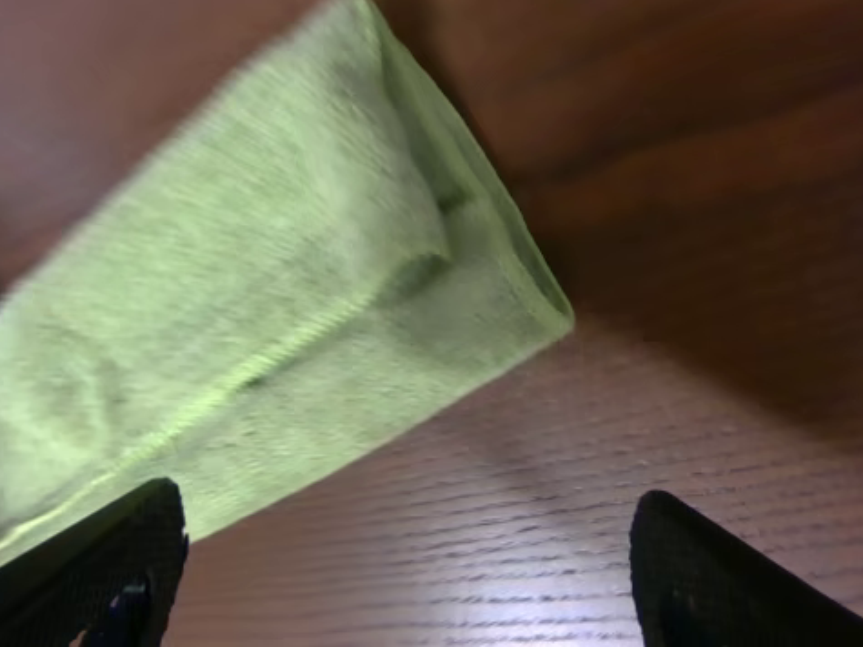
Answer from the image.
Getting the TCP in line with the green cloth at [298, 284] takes 3.1cm to the left and 0.9cm up.
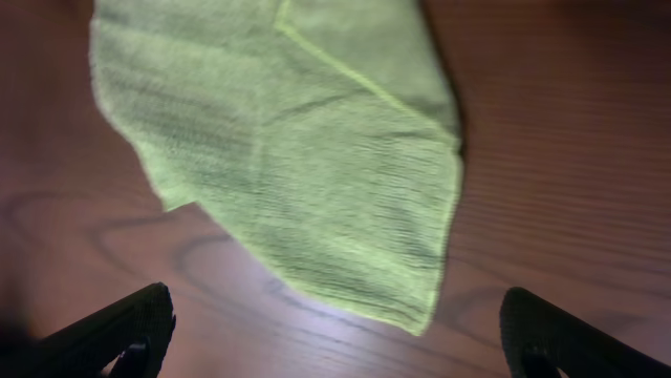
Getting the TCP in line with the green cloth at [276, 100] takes 4.3cm to the left and 2.5cm up.
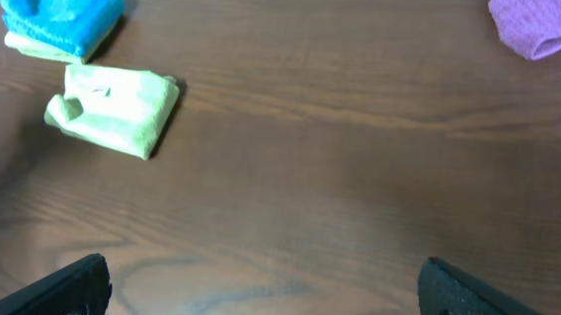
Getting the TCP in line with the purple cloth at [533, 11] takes 29.6cm to the right and 7.8cm up.
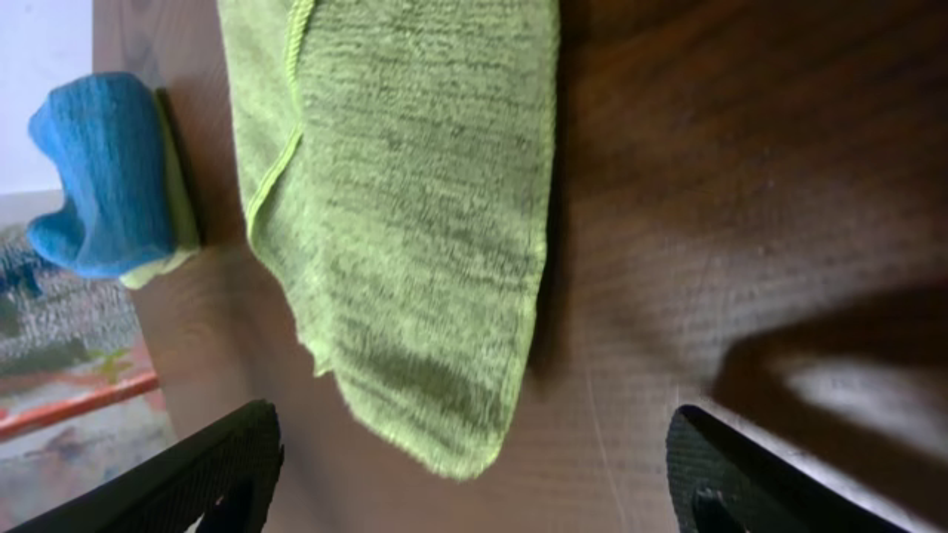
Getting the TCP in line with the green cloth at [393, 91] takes 2.2cm to the left and 6.0cm up.
